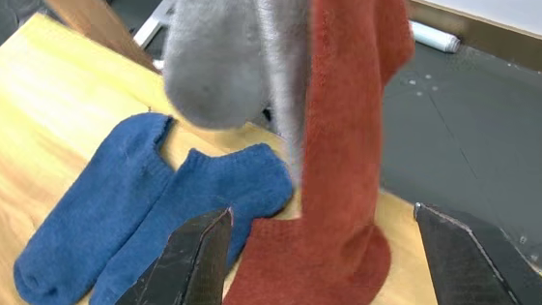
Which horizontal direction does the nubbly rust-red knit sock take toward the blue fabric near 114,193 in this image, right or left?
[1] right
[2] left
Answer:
[2]
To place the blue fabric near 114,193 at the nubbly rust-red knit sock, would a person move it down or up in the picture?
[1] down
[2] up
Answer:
[1]
